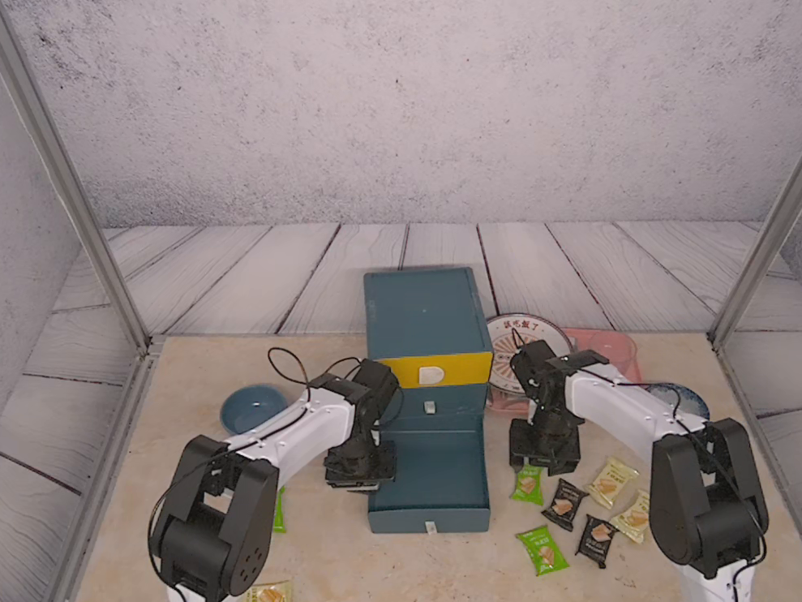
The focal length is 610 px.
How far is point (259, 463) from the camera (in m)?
0.560
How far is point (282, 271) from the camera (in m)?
1.157
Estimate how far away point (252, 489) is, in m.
0.543
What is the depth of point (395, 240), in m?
1.106
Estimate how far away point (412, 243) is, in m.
1.119
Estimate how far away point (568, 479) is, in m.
1.021
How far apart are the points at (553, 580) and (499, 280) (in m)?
0.559
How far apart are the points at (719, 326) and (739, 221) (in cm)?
23.8
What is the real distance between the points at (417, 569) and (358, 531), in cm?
11.0
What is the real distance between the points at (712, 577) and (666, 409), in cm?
17.0
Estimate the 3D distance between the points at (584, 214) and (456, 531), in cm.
58.7
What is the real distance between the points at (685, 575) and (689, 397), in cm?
54.6
